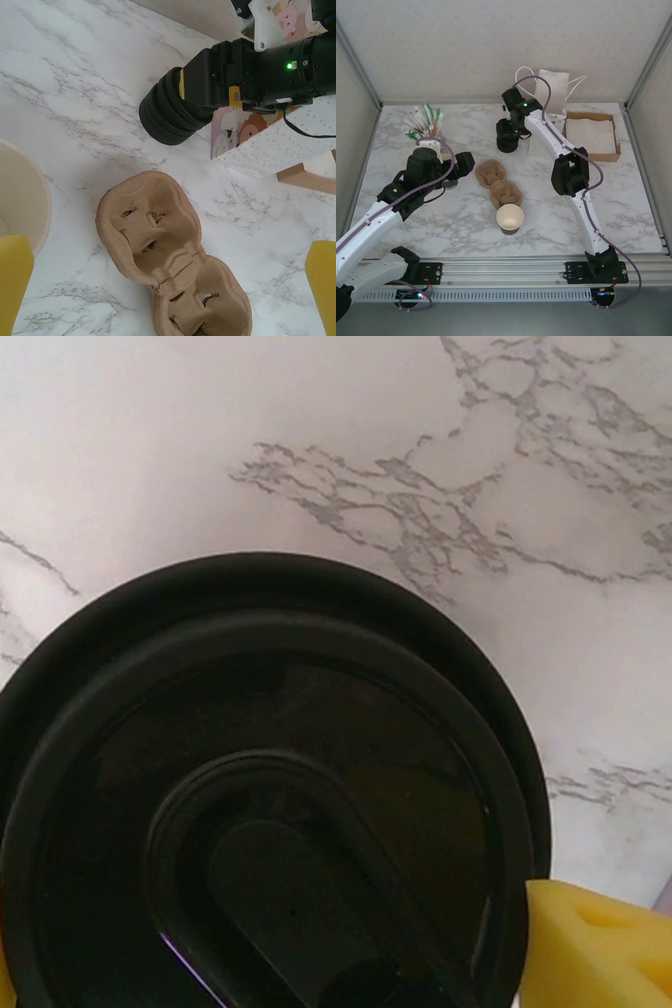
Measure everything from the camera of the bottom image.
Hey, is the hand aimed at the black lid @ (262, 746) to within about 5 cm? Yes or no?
yes
